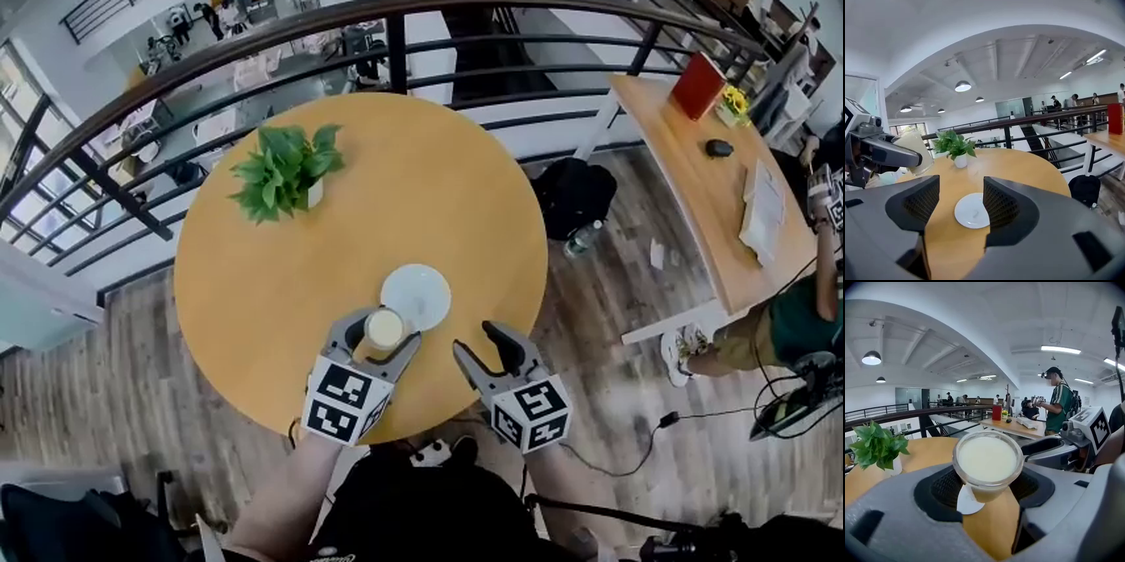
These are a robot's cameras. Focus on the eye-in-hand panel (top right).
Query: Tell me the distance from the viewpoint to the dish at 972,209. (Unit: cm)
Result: 29.2 cm.
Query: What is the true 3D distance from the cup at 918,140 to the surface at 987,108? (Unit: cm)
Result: 633.4 cm.
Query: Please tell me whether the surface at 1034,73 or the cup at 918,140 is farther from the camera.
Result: The surface at 1034,73.
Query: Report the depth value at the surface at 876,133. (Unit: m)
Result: 0.101 m.
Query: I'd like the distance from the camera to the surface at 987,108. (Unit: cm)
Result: 609.7 cm.
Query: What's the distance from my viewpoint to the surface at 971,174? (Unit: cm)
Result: 54.2 cm.
